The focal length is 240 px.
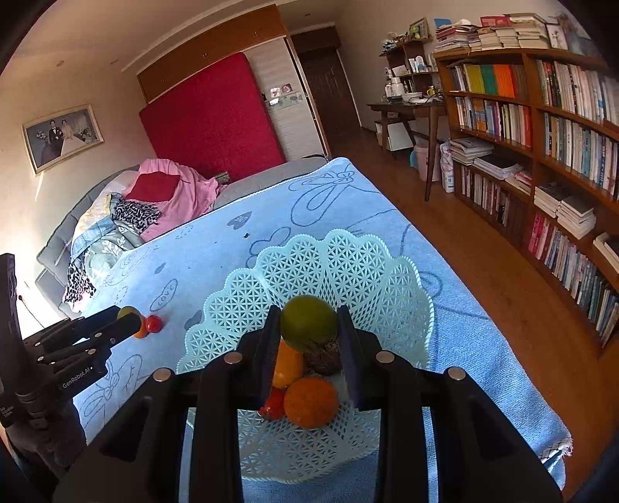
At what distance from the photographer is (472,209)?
139.8cm

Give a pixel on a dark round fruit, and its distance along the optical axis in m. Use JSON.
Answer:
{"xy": [323, 358], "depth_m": 0.167}

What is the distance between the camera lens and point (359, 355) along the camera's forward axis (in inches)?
3.16

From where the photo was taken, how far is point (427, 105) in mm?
1252

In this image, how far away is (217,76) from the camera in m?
2.309

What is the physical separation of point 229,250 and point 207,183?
6.610 feet

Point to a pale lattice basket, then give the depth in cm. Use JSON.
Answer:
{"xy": [348, 263], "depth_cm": 22.1}

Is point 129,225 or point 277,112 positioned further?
point 277,112

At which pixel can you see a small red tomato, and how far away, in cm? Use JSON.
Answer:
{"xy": [274, 404], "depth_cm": 15.3}

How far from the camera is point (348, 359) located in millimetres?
83

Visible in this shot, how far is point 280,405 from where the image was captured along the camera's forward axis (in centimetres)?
15.3

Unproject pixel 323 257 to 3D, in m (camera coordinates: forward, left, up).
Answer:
(0.236, -0.016, -0.003)

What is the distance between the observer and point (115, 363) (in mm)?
265

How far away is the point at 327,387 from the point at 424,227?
1522 mm

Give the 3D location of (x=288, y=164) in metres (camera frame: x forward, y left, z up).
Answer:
(2.215, 0.178, 0.876)

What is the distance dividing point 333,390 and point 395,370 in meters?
0.096

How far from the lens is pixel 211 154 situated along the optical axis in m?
2.869

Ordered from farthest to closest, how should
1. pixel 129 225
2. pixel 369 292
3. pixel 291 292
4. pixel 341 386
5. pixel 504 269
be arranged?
pixel 129 225, pixel 504 269, pixel 291 292, pixel 369 292, pixel 341 386

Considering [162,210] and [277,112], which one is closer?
[162,210]

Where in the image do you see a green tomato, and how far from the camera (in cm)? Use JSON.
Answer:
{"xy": [308, 323], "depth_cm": 11.0}

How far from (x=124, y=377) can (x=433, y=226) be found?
1.646 m
